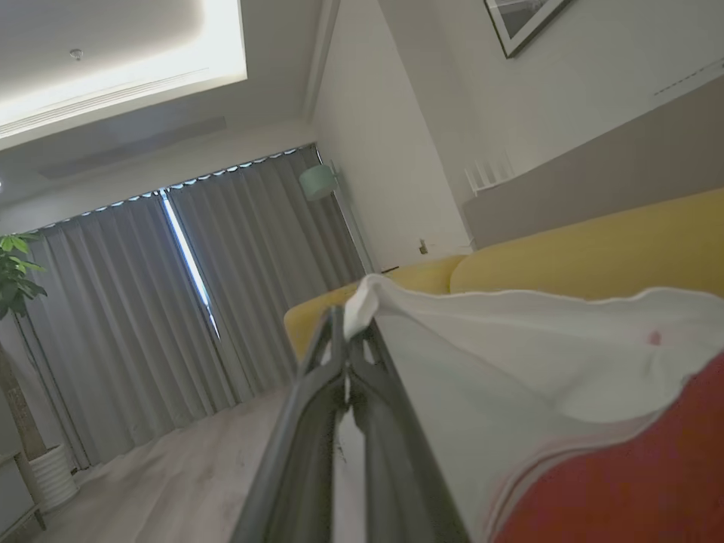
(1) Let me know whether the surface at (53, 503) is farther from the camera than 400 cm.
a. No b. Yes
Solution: a
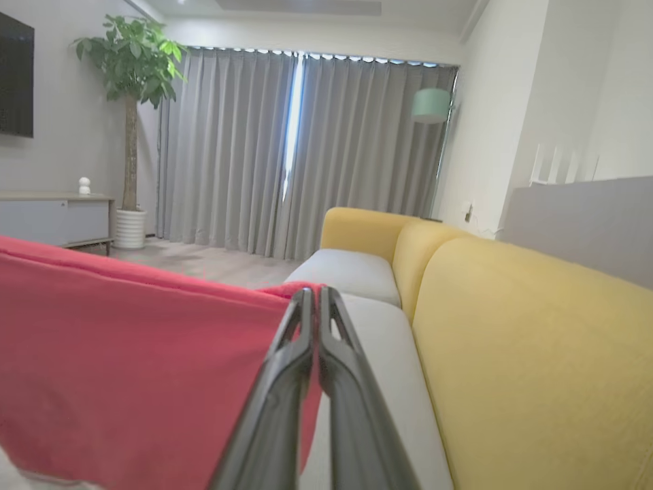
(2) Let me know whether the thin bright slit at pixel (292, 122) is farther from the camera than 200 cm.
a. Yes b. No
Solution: a
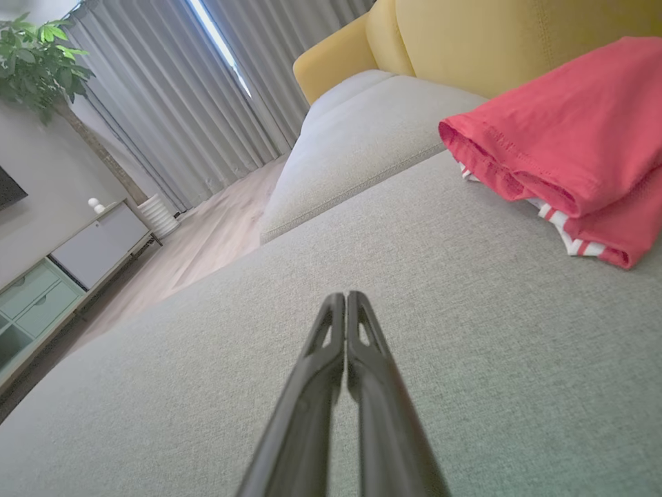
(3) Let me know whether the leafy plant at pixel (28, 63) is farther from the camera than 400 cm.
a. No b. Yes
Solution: a
